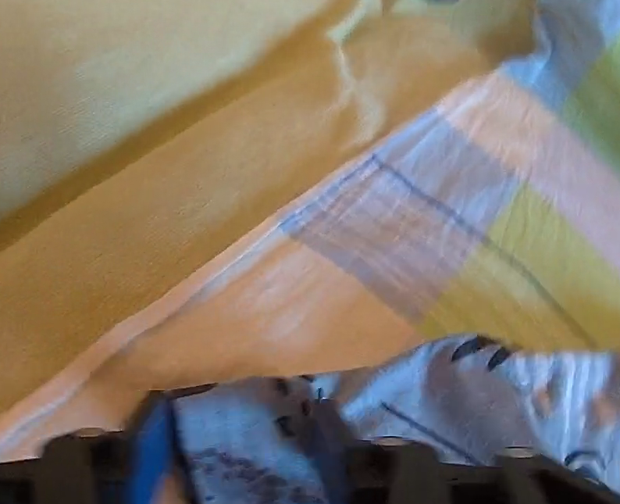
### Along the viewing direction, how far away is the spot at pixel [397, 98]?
241 mm.

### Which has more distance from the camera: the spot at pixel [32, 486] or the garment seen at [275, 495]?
The garment seen at [275, 495].

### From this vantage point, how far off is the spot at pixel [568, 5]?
342 mm.

